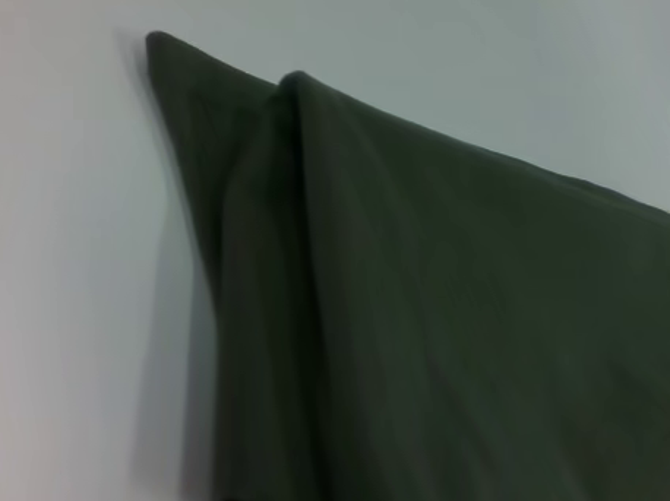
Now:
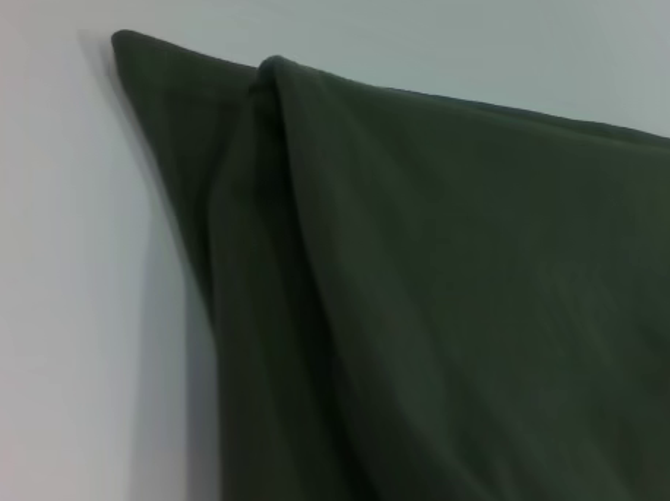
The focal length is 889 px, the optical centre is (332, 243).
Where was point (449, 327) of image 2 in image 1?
[434, 343]
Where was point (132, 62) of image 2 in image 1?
[163, 62]
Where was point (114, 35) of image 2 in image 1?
[148, 36]
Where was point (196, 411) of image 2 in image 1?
[196, 386]
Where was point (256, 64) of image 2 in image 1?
[276, 80]
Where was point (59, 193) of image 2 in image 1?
[86, 171]
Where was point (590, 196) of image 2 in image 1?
[570, 244]
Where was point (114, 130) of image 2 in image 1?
[141, 122]
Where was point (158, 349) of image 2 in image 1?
[166, 325]
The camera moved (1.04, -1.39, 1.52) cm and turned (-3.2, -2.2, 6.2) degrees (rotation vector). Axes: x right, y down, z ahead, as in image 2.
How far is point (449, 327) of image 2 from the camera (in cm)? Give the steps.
Same point in image 1: (434, 343)
Lens distortion: small
With the camera's turn undone = (434, 343) rotated by (3.2, 2.2, -6.2) degrees = (476, 280)
Shift in y = 280 - 327 = -47 px
Pixels from centre = 280 - 243 = 37 px
Depth = (focal length * move down - pixels from centre * move ahead) / shift = (889 * (-1.39) - 37 * 1.52) / (-47) = (-1235.71 - 56.24) / (-47) = -1291.95 / (-47) = 27.5 cm
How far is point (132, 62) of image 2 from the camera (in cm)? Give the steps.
Same point in image 1: (163, 62)
Lens distortion: small
With the camera's turn undone = (163, 62) rotated by (3.2, 2.2, -6.2) degrees = (175, 29)
Shift in x = 175 - 132 = 43 px
Pixels from centre = 175 - 332 = -157 px
Depth = (focal length * move right - pixels from centre * move ahead) / shift = (889 * 1.04 - (-157) * 1.52) / 43 = (924.56 - (-238.64)) / 43 = 1163.2 / 43 = 27.1 cm
